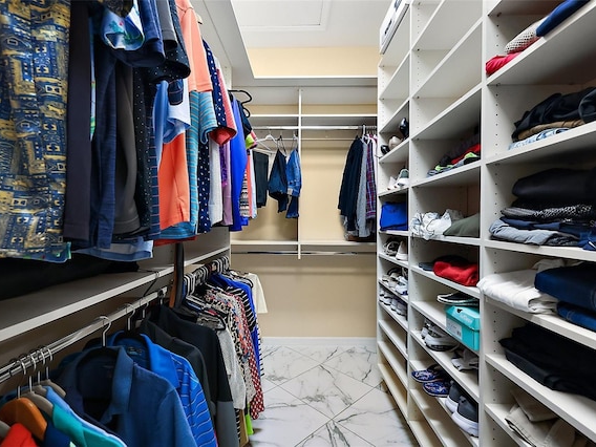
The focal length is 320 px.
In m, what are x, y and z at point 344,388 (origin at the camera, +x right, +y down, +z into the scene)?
(0.33, 1.18, 2.29)

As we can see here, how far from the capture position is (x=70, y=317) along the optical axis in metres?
1.10

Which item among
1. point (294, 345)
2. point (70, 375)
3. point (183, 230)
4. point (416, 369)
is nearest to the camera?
point (70, 375)

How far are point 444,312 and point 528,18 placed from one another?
1217 mm

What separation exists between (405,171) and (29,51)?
191 centimetres

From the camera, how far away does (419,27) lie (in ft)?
5.92

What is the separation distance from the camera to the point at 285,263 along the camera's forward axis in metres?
3.12

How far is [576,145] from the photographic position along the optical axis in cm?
84

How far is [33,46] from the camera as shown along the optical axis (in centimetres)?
49

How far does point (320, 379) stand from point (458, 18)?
7.88ft

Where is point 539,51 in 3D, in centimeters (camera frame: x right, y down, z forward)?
(67, -48, 90)

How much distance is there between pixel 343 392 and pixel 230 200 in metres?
1.63

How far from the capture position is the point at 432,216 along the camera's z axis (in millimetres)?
1589

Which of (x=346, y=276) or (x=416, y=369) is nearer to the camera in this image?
(x=416, y=369)

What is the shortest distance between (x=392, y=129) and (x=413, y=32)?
771mm

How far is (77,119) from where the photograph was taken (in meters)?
0.52

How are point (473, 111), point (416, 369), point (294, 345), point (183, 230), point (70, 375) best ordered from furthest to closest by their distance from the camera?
point (294, 345)
point (416, 369)
point (473, 111)
point (183, 230)
point (70, 375)

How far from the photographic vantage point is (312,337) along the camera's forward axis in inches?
122

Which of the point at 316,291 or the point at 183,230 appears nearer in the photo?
the point at 183,230

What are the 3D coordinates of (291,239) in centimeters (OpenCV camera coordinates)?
(-7, 16, 313)

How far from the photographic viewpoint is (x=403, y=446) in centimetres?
172

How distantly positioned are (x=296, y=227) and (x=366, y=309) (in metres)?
1.05

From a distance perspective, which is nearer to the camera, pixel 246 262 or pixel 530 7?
pixel 530 7
